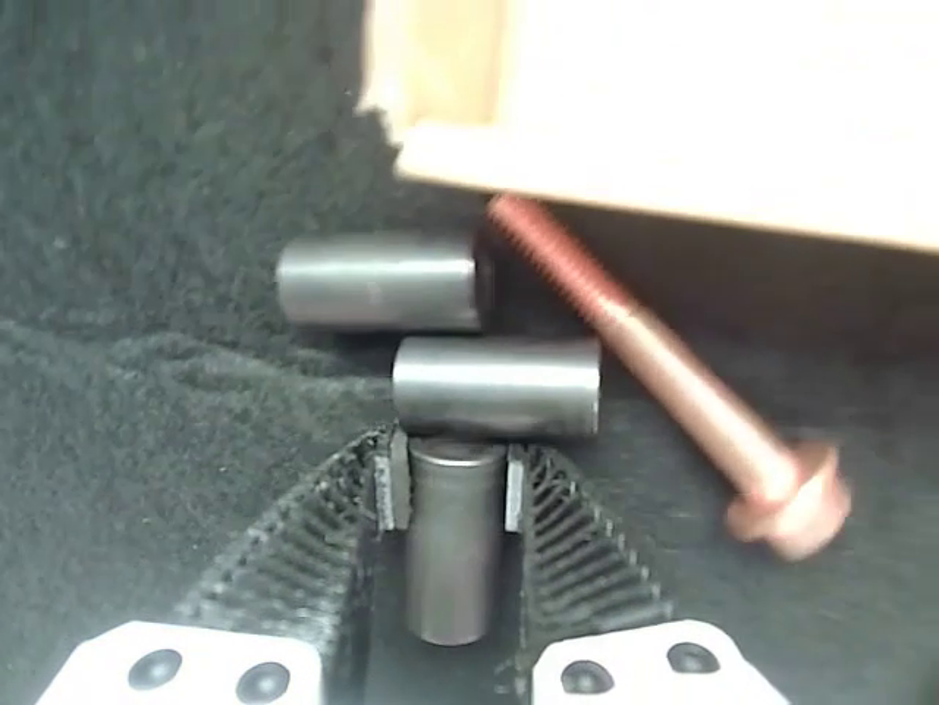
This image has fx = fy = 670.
### How wide does the sleeve located at (448, 575) measure? (in millimetres)
17mm

